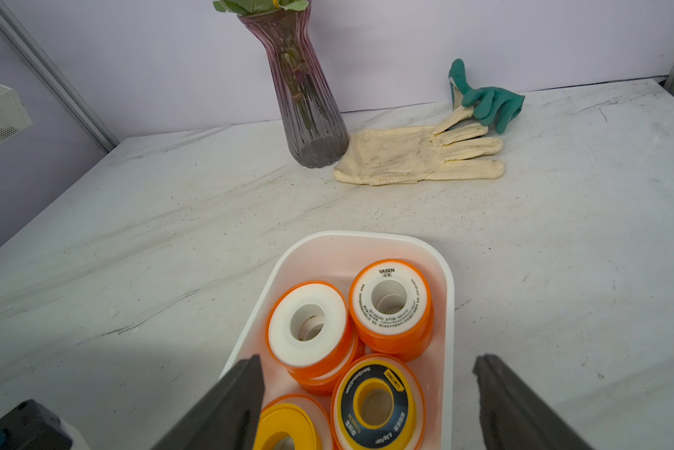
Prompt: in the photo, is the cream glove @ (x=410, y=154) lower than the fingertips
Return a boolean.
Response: False.

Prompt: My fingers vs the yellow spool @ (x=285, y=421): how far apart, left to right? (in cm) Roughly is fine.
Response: From here, 6cm left.

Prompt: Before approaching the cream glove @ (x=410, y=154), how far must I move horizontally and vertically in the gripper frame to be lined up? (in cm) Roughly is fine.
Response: It's 7cm right and 4cm down.

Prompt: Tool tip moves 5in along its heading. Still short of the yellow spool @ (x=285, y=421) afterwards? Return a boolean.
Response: false

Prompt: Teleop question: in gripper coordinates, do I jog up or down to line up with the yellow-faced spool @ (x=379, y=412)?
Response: Move the gripper down.

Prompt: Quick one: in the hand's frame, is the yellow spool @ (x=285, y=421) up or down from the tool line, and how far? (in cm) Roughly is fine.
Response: You'd move 13cm down.

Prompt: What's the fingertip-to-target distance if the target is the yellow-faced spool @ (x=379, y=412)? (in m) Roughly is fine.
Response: Around 0.14m, I'd say.

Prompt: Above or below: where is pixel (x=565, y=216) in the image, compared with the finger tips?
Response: In the image, pixel (x=565, y=216) is above the finger tips.

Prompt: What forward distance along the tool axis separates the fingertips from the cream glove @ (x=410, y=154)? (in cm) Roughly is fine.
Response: Approximately 37cm.

